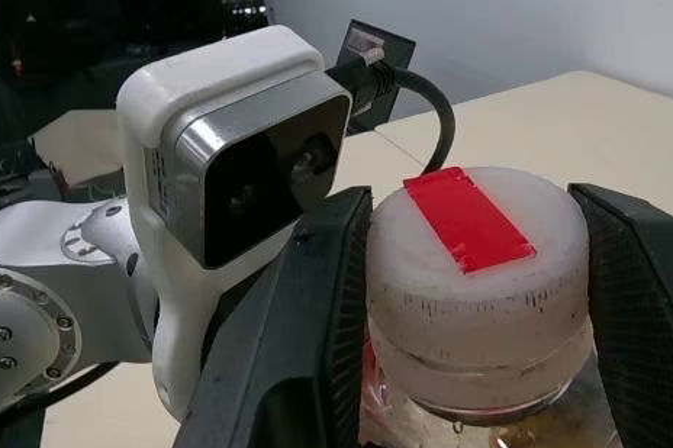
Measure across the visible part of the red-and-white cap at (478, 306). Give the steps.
Real size: about 4.0 cm
Endpoints: (474, 169), (482, 409)
Size in the image = sqrt((482 - 474)^2 + (409 - 169)^2) = 240 px
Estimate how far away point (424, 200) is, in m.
0.097
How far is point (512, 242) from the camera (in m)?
0.085
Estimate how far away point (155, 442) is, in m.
0.333
